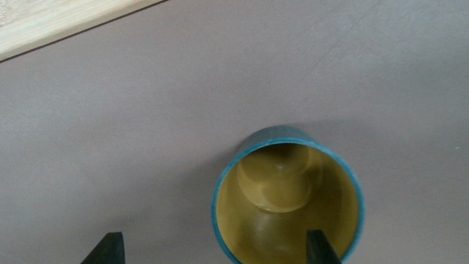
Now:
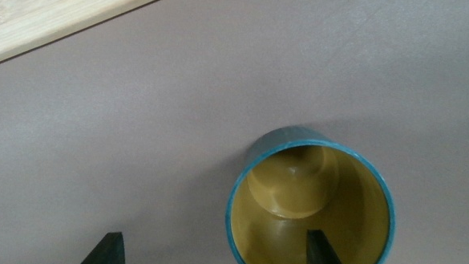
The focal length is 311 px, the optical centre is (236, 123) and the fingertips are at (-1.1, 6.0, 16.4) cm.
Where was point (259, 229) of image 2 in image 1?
[246, 221]
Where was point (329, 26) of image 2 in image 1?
[316, 31]
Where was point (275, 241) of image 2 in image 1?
[261, 233]
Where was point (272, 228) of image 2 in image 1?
[259, 221]
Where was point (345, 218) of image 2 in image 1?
[324, 213]
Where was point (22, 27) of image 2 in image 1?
[28, 27]
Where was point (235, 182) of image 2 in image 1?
[220, 175]
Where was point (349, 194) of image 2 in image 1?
[330, 192]
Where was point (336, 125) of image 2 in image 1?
[321, 125]
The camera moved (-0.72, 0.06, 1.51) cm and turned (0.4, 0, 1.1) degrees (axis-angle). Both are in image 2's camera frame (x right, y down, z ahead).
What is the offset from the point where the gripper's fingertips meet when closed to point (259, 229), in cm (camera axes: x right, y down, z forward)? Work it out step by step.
In image 1: (246, 221)
Lens distortion: small
With the camera's turn undone = (246, 221) rotated by (-0.4, 0, -1.1) degrees = (248, 223)
Shift in x = 248 - 259 = -11 px
Pixels from centre = 248 - 236 = 12 px
Depth = (focal length * move right - pixels from centre * move ahead) / shift = (311 * (-0.72) - 12 * 1.51) / (-11) = (-223.92 - 18.12) / (-11) = -242.04 / (-11) = 22.0 cm
Right of the camera = (x - centre x) * depth / focal length = (259 - 236) * 22.0 / 311 = 1.6 cm
Down from the camera = (y - centre y) * depth / focal length = (229 - 123) * 22.0 / 311 = 7.5 cm
From the fingertips = (right, down, depth) - fingertips = (1.6, 7.5, 22.0) - (-1.1, 6.0, 16.4) = (2.7, 1.5, 5.6) cm
Between the fingers? no
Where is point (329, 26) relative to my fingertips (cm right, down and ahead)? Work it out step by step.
In image 1: (316, 31)
Lens distortion: small
With the camera's turn undone = (316, 31) rotated by (-0.4, 0, -1.1) degrees = (314, 32)
Shift in x = 314 - 329 = -15 px
Pixels from centre = 314 - 236 = 78 px
Depth = (focal length * move right - pixels from centre * move ahead) / shift = (311 * (-0.72) - 78 * 1.51) / (-15) = (-223.92 - 117.78) / (-15) = -341.7 / (-15) = 22.8 cm
Right of the camera = (x - centre x) * depth / focal length = (329 - 236) * 22.8 / 311 = 6.8 cm
Down from the camera = (y - centre y) * depth / focal length = (26 - 123) * 22.8 / 311 = -7.1 cm
From the fingertips = (right, down, depth) - fingertips = (6.8, -7.1, 22.8) - (-1.1, 6.0, 16.4) = (7.9, -13.1, 6.4) cm
Between the fingers? no
